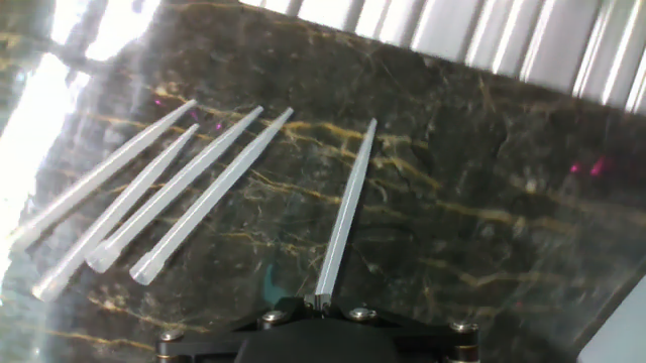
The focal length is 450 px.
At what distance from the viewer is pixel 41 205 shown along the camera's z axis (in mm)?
304

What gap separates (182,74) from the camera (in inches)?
11.97

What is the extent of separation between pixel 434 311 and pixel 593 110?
0.174m

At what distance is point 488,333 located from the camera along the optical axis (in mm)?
315

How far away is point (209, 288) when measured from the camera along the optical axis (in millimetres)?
309

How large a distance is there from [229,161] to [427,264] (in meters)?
0.152

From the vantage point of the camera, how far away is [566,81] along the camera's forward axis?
0.313 meters

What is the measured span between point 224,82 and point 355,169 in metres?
0.105

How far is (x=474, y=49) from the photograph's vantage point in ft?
1.021

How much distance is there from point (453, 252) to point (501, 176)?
6.1cm

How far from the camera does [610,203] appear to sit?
314mm

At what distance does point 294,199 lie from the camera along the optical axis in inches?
12.14

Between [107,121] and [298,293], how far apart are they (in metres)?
0.172

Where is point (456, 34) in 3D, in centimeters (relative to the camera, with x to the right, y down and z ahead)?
(8.9, -9.7, 31.1)

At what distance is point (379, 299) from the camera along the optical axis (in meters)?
0.312

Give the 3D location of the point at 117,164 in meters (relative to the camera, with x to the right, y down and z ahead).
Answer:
(-0.138, -0.008, 0.304)

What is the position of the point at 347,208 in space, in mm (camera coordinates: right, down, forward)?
(15, 21, 308)

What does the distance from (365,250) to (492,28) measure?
0.570 ft
